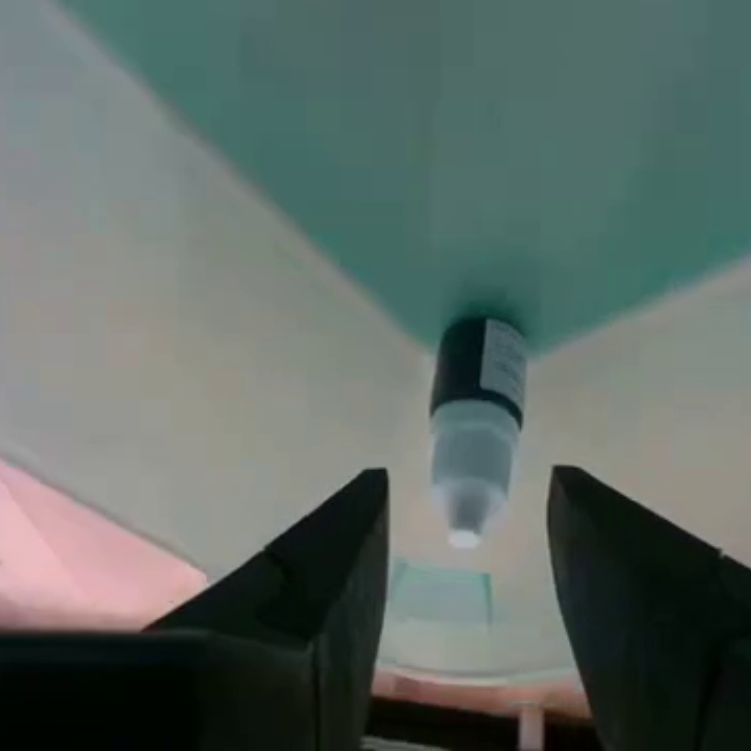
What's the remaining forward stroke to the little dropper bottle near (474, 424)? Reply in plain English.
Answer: Along the tool axis, the little dropper bottle near (474, 424) sits beyond the tool tip by 1.8 cm.
